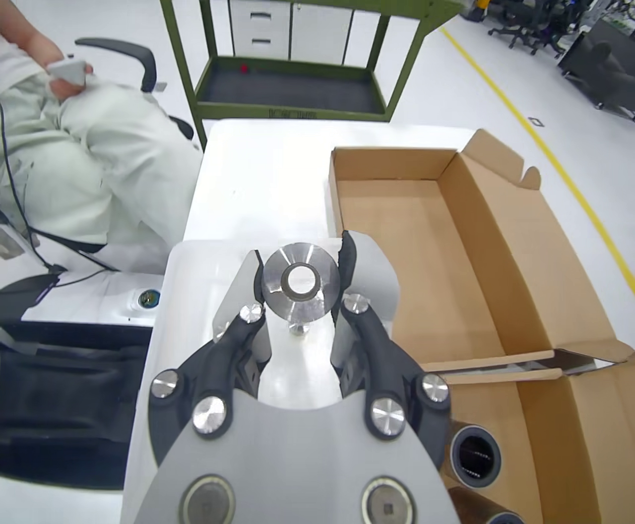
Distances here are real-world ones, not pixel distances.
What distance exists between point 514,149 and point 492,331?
70.94 inches

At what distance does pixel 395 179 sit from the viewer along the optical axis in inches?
16.96

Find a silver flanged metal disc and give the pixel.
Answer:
[300,287]

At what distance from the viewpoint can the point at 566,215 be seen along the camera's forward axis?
4.069 feet

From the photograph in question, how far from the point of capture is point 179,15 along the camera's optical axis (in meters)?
2.146

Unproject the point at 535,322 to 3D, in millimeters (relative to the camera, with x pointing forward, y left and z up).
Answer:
(258, -261, -81)

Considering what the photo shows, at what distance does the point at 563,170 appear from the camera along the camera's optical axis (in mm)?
1435

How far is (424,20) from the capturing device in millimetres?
547

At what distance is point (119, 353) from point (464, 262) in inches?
31.09

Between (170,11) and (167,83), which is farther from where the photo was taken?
(167,83)

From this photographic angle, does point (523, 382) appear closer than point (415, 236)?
Yes

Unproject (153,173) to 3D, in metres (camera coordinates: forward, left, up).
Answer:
(0.399, 0.272, 0.136)

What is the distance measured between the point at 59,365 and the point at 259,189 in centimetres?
60.2

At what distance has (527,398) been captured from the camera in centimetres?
26.4

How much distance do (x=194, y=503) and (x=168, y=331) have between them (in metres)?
0.210

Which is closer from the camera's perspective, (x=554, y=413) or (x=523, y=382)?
(x=554, y=413)

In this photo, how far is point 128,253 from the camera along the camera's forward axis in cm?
60.7

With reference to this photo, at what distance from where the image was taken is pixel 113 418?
49.7 centimetres
